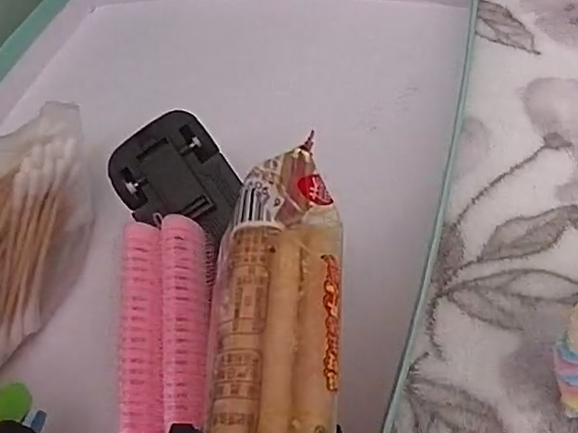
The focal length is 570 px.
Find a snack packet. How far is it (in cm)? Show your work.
Position in the image: (275, 302)
Edges: (210, 384), (336, 394)
Span in the image = √((336 - 210)² + (394 - 384)²) = 126 px
Real span ≈ 2.2 cm
Depth = focal length · real span / span in the image = 570 · 2.2 / 126 = 10.0 cm
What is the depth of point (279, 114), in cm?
22.4
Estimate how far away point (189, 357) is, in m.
0.139
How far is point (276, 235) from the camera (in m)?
0.110
